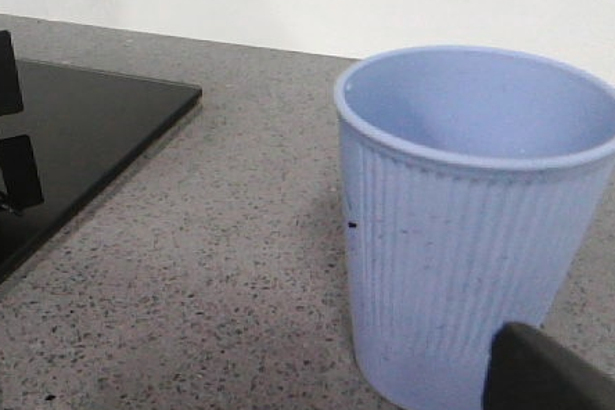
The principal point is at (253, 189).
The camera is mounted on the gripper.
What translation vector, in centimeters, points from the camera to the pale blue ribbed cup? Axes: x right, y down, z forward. [6.0, -0.3, 17.3]
